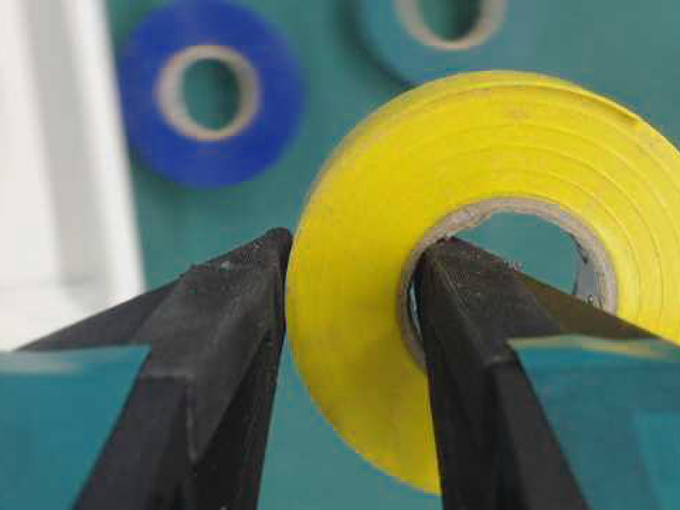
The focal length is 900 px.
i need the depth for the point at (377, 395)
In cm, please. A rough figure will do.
About 15 cm
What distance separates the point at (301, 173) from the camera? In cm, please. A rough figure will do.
About 38 cm
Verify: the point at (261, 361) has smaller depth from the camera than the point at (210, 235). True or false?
True
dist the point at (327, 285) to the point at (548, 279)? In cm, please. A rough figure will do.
About 26 cm
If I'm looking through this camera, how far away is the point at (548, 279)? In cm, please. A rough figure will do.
About 38 cm
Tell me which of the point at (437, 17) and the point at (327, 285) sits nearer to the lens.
The point at (327, 285)
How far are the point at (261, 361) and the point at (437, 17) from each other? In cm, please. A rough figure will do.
About 26 cm
